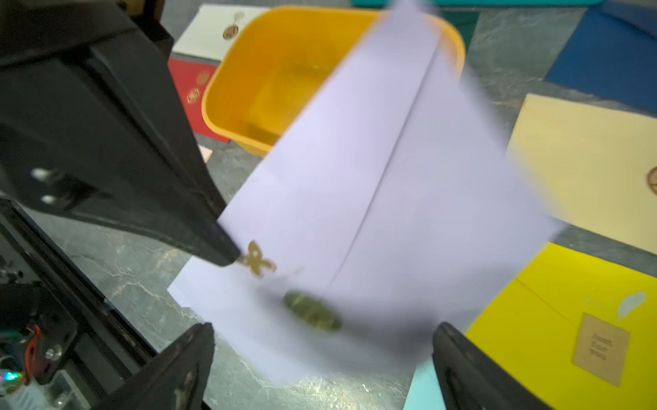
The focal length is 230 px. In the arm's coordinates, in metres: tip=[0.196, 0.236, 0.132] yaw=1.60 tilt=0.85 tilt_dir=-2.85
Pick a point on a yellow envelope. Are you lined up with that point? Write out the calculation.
Yellow envelope: pixel (587, 148)
Where the gripper would land, going straight down: (363, 313)
Error right in the picture ≈ 0.204 m
Error up in the picture ≈ 0.129 m
Picture right, in the arm's axes = (cos(yaw), sin(yaw)) = (cos(1.60), sin(1.60)) = (-0.029, 1.000)
Picture up, in the arm's axes = (-sin(yaw), cos(yaw)) = (-1.000, -0.029)
Move = error right × picture right + error up × picture up = 0.204 × (-0.029, 1.000) + 0.129 × (-1.000, -0.029) = (-0.135, 0.200) m
Goal = tip + move = (0.196, 0.236) + (-0.135, 0.200) = (0.061, 0.436) m
Length of the move = √((-0.135)² + 0.200²) = 0.241 m
Lined up (within 0.02 m)? 0.241 ≥ 0.02, so no
